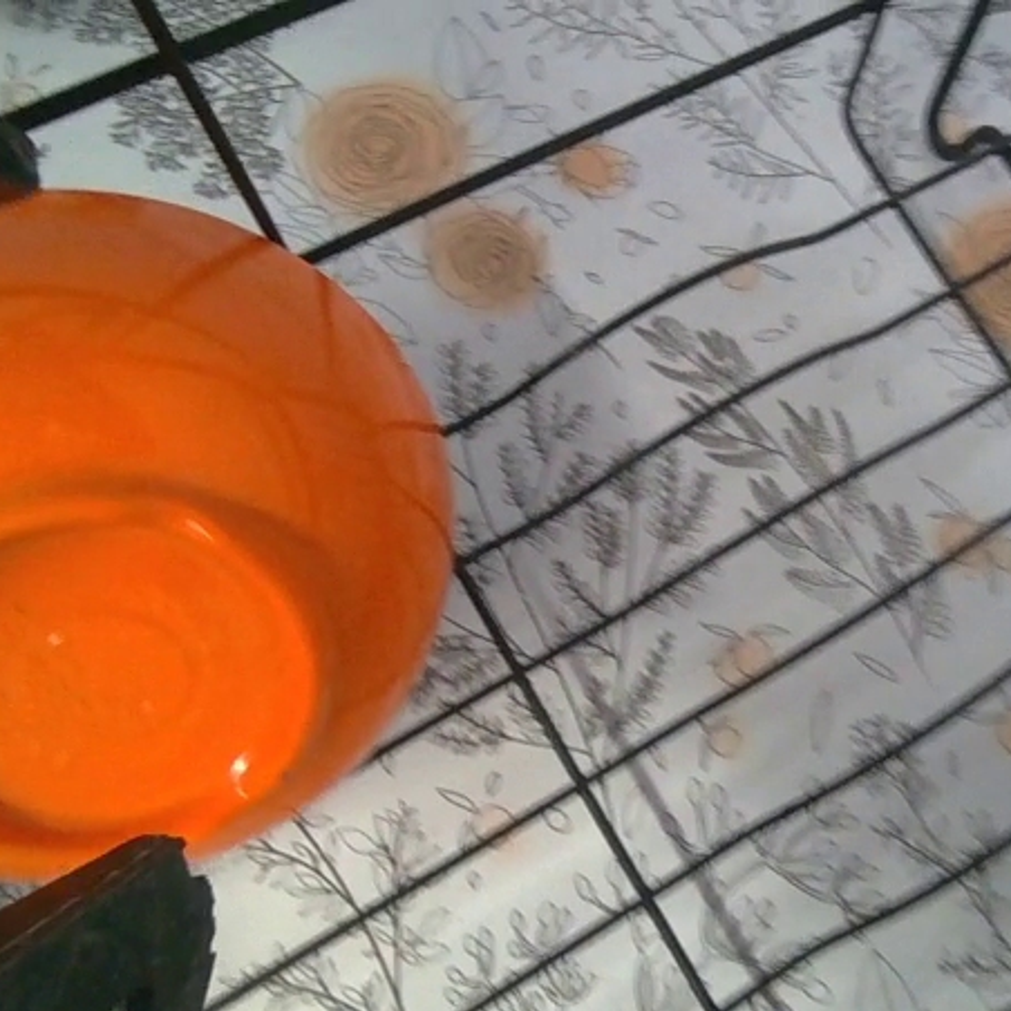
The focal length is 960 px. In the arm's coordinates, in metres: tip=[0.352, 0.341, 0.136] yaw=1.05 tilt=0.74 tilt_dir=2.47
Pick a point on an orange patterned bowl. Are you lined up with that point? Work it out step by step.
Orange patterned bowl: pixel (72, 479)
Going straight down, the gripper lands at: (599, 852)
Gap right in the image ≈ -0.071 m
Gap up in the image ≈ 0.046 m
Image right, in the arm's axes = (cos(yaw), sin(yaw)) = (cos(1.05), sin(1.05)) = (0.498, 0.867)
Image up, in the arm's axes = (-sin(yaw), cos(yaw)) = (-0.867, 0.498)
Move = gap right × image right + gap up × image up = -0.071 × (0.498, 0.867) + 0.046 × (-0.867, 0.498) = (-0.075, -0.039) m
Target = tip + move = (0.352, 0.341) + (-0.075, -0.039) = (0.277, 0.302) m
Length of the move = √((-0.075)² + (-0.039)²) = 0.085 m
Lined up (within 0.02 m)? 0.085 ≥ 0.02, so no
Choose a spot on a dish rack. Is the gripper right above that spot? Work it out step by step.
Dish rack: pixel (960, 150)
Going straight down, the gripper lands at: (599, 852)
Gap right in the image ≈ 0.095 m
Gap up in the image ≈ 0.184 m
Image right, in the arm's axes = (cos(yaw), sin(yaw)) = (cos(1.05), sin(1.05)) = (0.498, 0.867)
Image up, in the arm's axes = (-sin(yaw), cos(yaw)) = (-0.867, 0.498)
Move = gap right × image right + gap up × image up = 0.095 × (0.498, 0.867) + 0.184 × (-0.867, 0.498) = (-0.112, 0.174) m
Target = tip + move = (0.352, 0.341) + (-0.112, 0.174) = (0.240, 0.515) m
Length of the move = √((-0.112)² + 0.174²) = 0.207 m
Lined up (within 0.02 m)? 0.207 ≥ 0.02, so no
